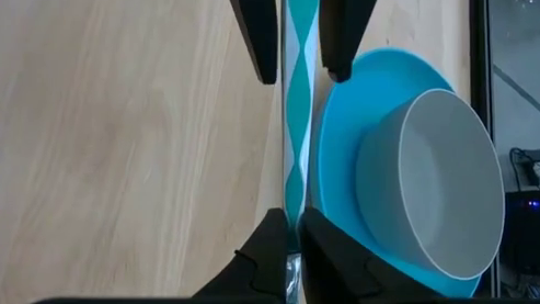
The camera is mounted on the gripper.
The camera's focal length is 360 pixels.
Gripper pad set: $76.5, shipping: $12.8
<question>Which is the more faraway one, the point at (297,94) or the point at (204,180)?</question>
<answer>The point at (204,180) is the farther one.</answer>
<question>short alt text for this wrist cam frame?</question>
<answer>Gripper with patterned handle beside dishes</answer>
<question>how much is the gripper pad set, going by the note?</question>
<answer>The gripper pad set costs $76.5.</answer>
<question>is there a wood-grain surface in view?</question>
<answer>Yes</answer>
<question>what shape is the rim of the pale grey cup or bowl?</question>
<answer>Round</answer>
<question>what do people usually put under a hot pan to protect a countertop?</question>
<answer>A trivet</answer>
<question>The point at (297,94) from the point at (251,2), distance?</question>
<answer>Straight line: 1.0 in.</answer>
